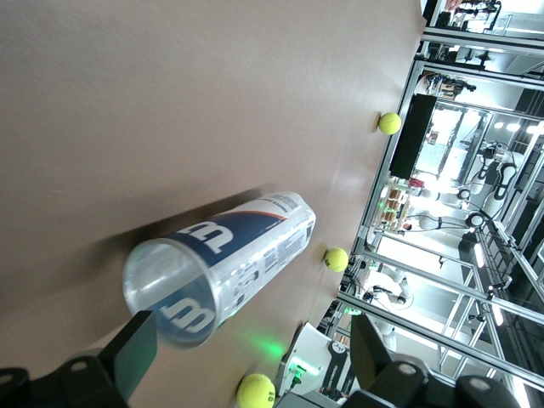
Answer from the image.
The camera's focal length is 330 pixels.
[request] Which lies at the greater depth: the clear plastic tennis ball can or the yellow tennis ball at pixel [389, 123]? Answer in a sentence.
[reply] That's the yellow tennis ball.
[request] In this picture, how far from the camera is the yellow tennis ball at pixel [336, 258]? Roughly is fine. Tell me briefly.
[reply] Maybe 923 millimeters.
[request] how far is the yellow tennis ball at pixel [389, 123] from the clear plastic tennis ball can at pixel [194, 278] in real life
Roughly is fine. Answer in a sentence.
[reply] It comes to 933 millimeters.
